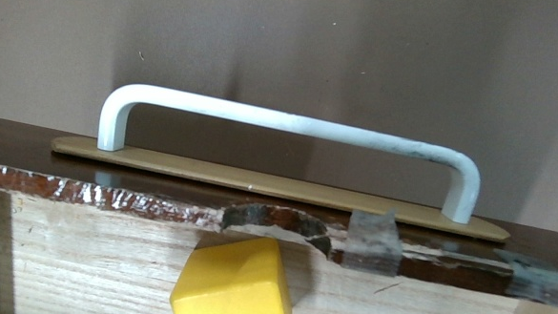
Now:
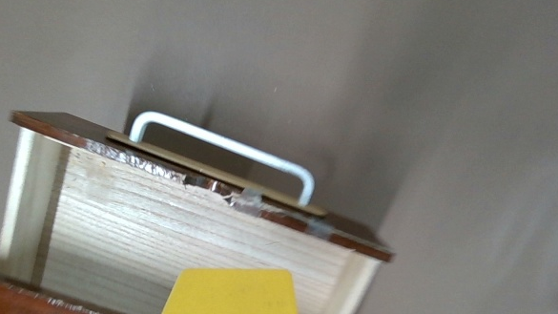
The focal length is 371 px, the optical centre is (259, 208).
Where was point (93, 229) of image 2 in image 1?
[80, 305]
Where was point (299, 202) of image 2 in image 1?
[455, 218]
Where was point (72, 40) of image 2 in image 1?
[6, 2]
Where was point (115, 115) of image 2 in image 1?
[95, 111]
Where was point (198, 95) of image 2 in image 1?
[214, 56]
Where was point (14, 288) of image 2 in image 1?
out of view
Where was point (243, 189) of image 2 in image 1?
[349, 215]
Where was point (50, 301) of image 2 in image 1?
out of view
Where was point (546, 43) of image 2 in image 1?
out of view
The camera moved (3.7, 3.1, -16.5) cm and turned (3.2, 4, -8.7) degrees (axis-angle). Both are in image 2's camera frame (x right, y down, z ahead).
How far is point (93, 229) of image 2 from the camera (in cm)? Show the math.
In image 1: (80, 305)
Lens distortion: small
Corrected for the turn = (80, 305) rotated by (-3.2, -4, 8.7) degrees = (29, 300)
Disparity in y = 300 - 229 = 71 px
Pixels from centre = 300 - 208 = 92 px
Depth = (focal length * move down - pixels from centre * move ahead) / disparity = (371 * 3.1 - 92 * (-16.5)) / 71 = (1150.1 - (-1518)) / 71 = 2668.1 / 71 = 37.6 cm
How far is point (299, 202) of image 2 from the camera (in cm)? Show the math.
In image 1: (455, 218)
Lens distortion: small
Corrected for the turn = (455, 218) rotated by (-3.2, -4, 8.7) degrees = (419, 265)
Disparity in x = 419 - 299 = 120 px
Pixels from centre = 419 - 259 = 160 px
Depth = (focal length * move right - pixels from centre * move ahead) / disparity = (371 * 3.7 - 160 * (-16.5)) / 120 = (1372.7 - (-2640)) / 120 = 4012.7 / 120 = 33.4 cm
